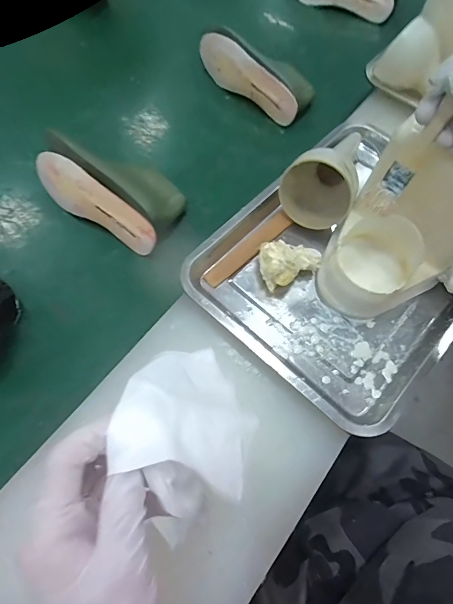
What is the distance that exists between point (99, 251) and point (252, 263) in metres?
0.219

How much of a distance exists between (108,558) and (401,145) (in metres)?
0.394

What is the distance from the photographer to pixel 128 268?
0.515m

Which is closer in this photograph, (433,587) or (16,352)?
(433,587)

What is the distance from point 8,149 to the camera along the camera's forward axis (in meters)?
0.616

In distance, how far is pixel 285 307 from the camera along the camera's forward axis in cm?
44.5

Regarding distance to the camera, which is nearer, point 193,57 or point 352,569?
point 352,569

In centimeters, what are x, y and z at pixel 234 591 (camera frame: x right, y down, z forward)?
(0.8, 26.3, 32.7)

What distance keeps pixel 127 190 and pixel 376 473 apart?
49.7cm

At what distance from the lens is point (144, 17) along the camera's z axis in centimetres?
77.8

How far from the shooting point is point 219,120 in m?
0.660

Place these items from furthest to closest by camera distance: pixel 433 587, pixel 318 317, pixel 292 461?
pixel 318 317 → pixel 292 461 → pixel 433 587

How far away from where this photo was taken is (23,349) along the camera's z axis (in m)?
0.451

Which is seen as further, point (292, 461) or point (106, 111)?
point (106, 111)

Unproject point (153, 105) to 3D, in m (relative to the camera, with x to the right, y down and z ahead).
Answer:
(-0.132, -0.356, 0.670)

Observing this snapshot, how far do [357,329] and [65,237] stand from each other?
412 mm

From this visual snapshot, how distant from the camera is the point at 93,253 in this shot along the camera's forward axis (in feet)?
1.695

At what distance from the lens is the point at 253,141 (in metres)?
0.638

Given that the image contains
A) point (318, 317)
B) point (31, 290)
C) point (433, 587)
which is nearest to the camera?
point (433, 587)

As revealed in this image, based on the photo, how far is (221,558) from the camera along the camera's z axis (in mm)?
337

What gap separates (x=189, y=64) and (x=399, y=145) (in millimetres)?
517

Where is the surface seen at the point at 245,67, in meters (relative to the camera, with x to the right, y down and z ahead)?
(0.031, -0.396, 0.630)

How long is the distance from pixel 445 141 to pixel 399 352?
0.737 feet
